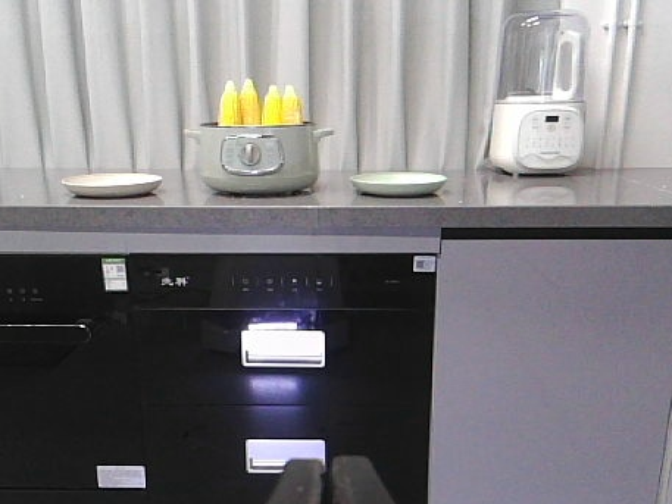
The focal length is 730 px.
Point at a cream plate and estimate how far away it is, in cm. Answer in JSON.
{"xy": [86, 184], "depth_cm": 144.9}
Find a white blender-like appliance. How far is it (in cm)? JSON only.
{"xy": [537, 135], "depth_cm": 168.1}
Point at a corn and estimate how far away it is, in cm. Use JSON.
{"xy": [249, 102], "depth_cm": 154.2}
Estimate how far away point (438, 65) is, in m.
1.844
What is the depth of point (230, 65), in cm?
186.0
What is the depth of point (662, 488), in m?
1.500
